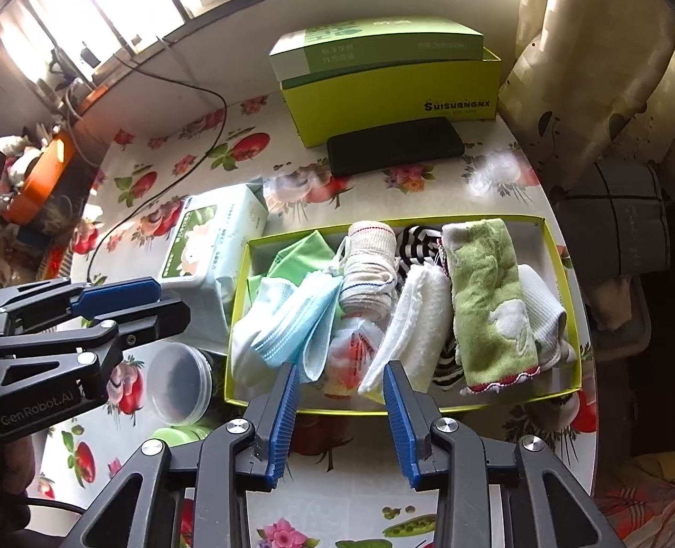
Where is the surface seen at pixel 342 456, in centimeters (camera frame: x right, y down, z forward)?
(0.3, 14.6, 20.1)

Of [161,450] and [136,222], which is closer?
[161,450]

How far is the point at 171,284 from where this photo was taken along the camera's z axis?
23.5cm

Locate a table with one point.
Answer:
(477, 423)

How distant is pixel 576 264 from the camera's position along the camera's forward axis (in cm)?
40.3

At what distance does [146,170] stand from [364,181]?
1.542 feet

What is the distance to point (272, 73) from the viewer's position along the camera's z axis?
0.425 m

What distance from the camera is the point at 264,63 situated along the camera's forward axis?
403mm

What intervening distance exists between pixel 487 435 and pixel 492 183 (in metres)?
0.253

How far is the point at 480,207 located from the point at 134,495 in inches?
12.82

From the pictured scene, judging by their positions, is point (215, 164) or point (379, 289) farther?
point (215, 164)

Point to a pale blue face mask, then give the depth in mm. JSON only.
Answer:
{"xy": [291, 323], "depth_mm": 185}

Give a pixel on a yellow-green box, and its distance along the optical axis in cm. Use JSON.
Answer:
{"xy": [387, 99], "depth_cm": 31.1}

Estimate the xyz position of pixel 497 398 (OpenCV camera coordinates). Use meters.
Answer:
(0.112, 0.085, 0.169)

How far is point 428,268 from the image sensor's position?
0.197m

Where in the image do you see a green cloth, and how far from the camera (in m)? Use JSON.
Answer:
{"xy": [302, 256], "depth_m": 0.254}

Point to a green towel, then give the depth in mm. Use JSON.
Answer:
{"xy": [491, 304], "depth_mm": 160}

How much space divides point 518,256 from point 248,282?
0.254 m

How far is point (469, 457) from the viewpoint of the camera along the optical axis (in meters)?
0.060

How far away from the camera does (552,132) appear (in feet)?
1.036

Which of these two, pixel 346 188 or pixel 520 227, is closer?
pixel 520 227

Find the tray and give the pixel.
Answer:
(572,304)

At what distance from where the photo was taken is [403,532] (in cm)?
15.9
